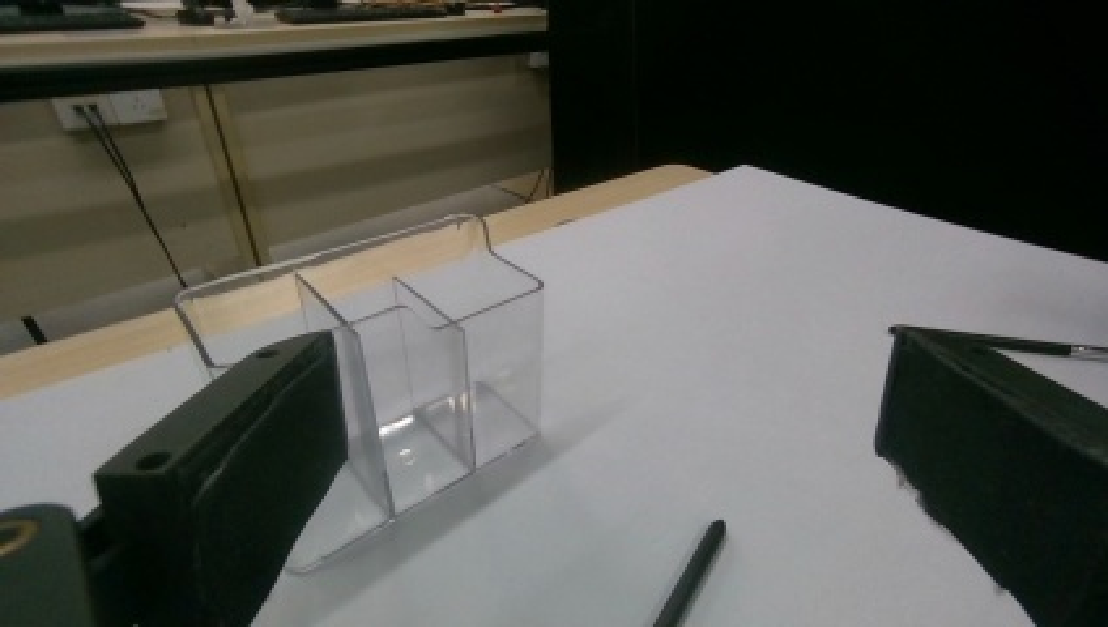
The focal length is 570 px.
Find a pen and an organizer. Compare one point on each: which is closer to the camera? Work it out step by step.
Pen: pixel (678, 602), depth ~ 20.7 cm
Organizer: pixel (448, 398), depth ~ 22.9 cm
Depths: 20.7 < 22.9
Answer: pen
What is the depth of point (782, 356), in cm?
34.7
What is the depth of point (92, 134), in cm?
108.1
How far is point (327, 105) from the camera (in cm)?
137.9
